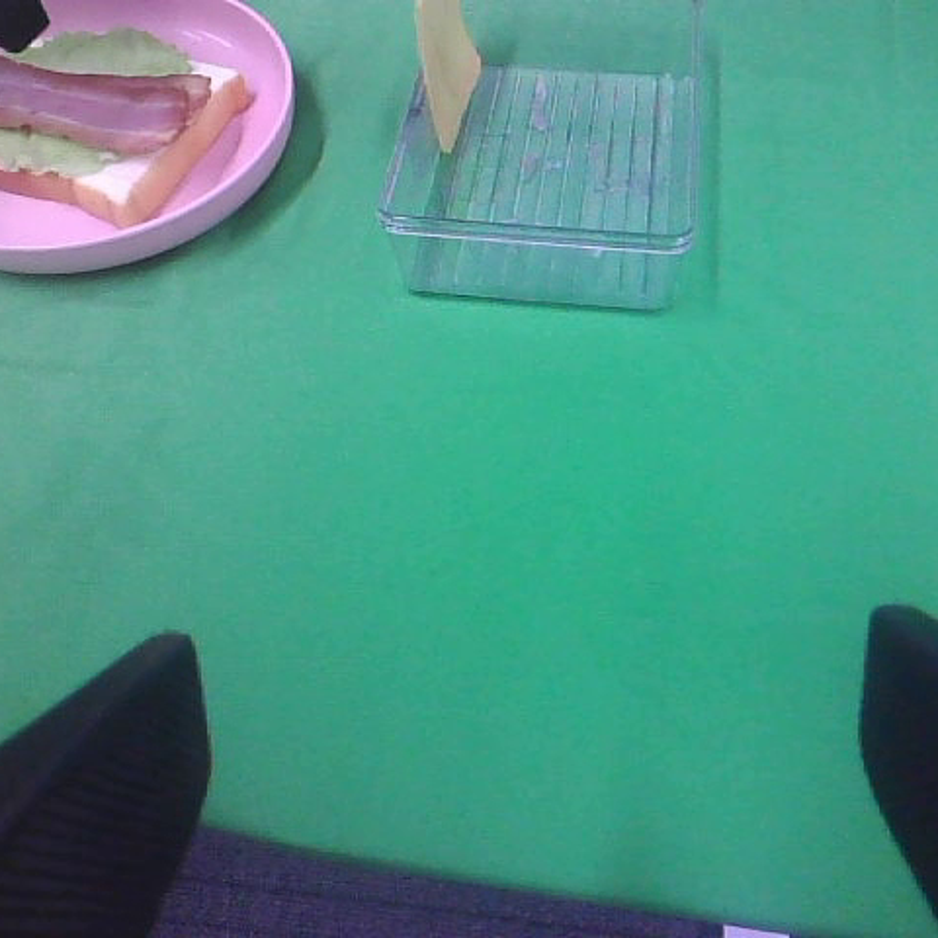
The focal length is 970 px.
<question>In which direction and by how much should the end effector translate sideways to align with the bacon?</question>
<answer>left: 181 mm</answer>
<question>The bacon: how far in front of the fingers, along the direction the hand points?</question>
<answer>400 mm</answer>
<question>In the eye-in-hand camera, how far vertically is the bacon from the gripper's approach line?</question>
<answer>up: 46 mm</answer>
